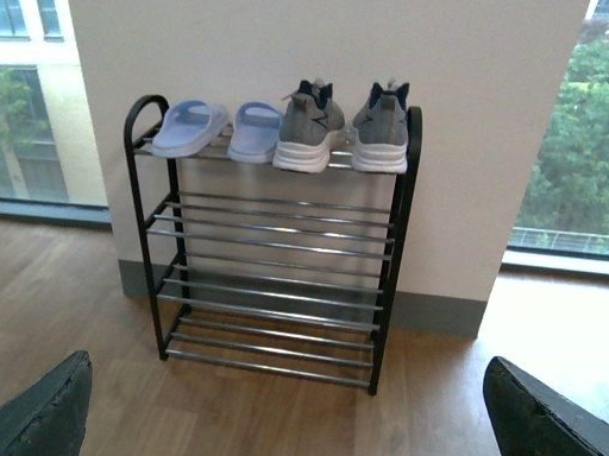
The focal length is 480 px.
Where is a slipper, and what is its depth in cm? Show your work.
Location: (193, 122)
Endpoints: (164, 119), (210, 141)
Size in pixels = √((210 - 164)² + (141 - 119)²) = 51 px
True size ≈ 9.6 cm
Distance = focal length · true size / size in pixels = 480 · 9.6 / 51 = 90.4 cm
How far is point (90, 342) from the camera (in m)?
1.19
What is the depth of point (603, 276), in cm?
130.1
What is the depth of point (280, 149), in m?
0.78
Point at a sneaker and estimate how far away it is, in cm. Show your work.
Location: (314, 120)
Endpoints: (298, 170), (325, 86)
Size in pixels = √((325 - 298)² + (170 - 86)²) = 88 px
True size ≈ 13.9 cm
Distance = focal length · true size / size in pixels = 480 · 13.9 / 88 = 75.8 cm
